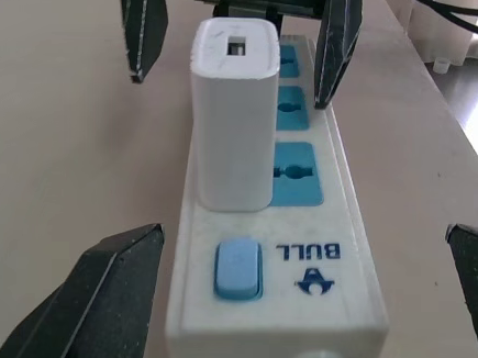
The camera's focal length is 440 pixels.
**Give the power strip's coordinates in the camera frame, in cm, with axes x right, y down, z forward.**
0.6, 1.7, 11.5

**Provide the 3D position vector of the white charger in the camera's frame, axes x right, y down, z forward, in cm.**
-0.7, -2.4, 11.1

